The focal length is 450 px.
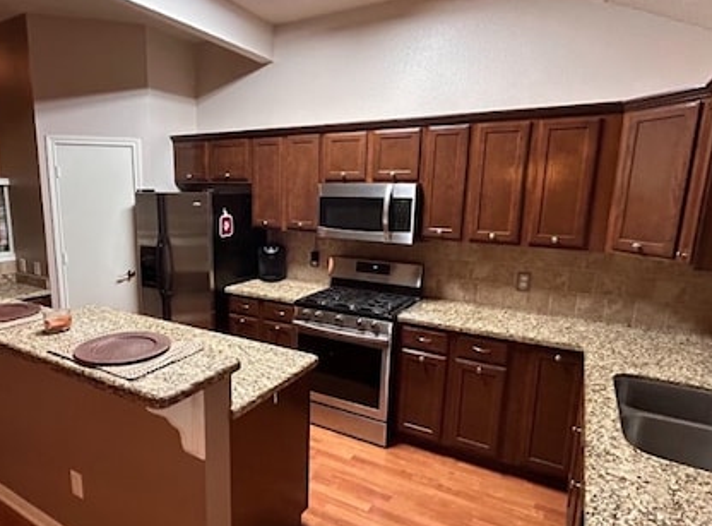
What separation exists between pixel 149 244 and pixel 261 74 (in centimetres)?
179

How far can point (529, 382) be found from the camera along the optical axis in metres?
2.75

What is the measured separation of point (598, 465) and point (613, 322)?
6.01ft

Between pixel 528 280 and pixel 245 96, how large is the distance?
9.38ft

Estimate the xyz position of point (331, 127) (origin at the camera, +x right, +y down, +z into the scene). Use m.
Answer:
(-0.21, -0.98, 3.37)

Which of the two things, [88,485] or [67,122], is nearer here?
[88,485]

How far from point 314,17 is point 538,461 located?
359cm

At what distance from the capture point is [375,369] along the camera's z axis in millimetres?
3051

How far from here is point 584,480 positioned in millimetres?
1389

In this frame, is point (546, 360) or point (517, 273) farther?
point (517, 273)

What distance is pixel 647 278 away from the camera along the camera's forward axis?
9.62 feet

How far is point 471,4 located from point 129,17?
103 inches

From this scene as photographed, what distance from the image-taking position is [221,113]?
426 cm

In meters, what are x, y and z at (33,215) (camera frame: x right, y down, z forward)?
(-2.85, -0.42, 3.70)

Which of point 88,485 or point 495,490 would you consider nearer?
point 88,485

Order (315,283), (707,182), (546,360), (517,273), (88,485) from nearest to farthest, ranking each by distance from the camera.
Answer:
(88,485)
(707,182)
(546,360)
(517,273)
(315,283)

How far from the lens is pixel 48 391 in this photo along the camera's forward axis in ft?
6.06

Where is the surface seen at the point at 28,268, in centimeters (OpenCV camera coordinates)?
(-305, 5, 387)

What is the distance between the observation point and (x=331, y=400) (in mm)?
3233

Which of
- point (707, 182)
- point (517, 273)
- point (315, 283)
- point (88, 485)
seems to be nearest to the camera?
point (88, 485)

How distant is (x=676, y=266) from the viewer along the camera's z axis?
287cm

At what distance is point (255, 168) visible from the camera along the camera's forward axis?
3.71 metres

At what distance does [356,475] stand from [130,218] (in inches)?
117
